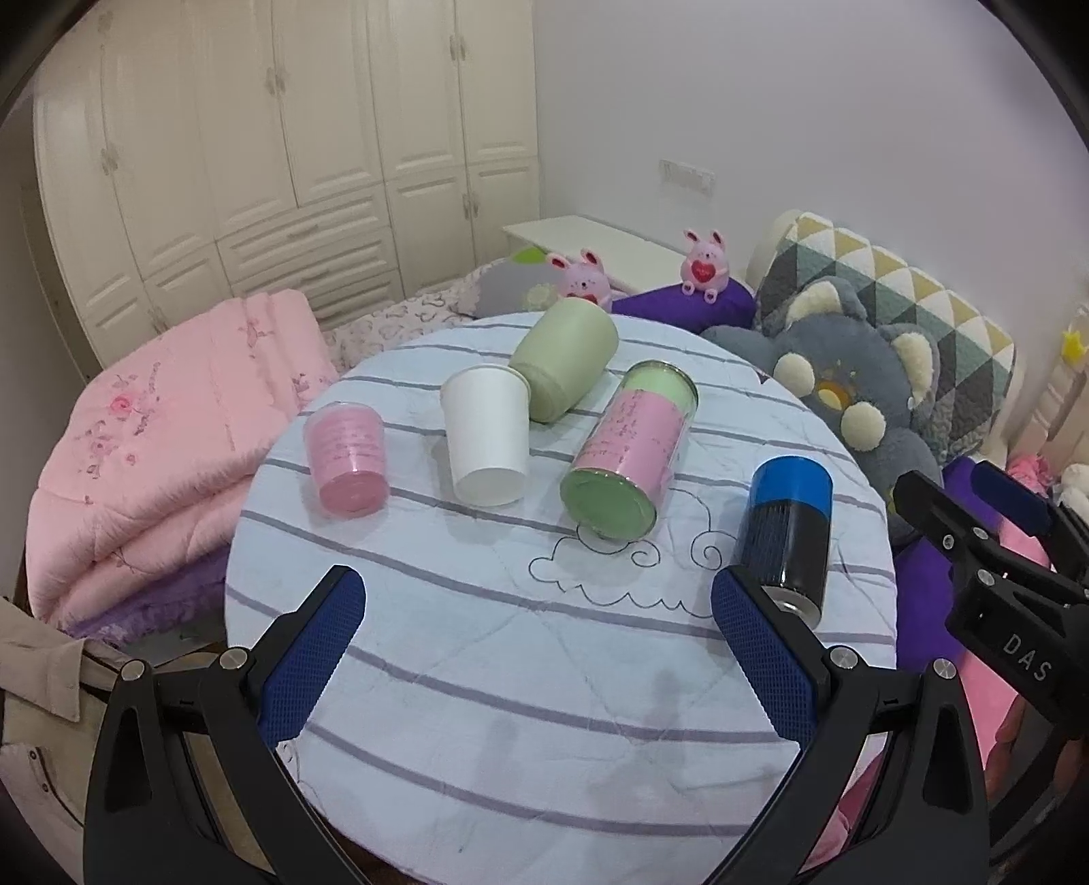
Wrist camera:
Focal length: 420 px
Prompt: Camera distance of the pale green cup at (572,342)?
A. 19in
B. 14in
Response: B. 14in

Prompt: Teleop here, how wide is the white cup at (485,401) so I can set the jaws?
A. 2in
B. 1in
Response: A. 2in

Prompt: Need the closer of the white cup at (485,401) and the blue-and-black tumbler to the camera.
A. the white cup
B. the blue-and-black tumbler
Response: B. the blue-and-black tumbler

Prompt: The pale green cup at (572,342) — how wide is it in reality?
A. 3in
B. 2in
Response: A. 3in

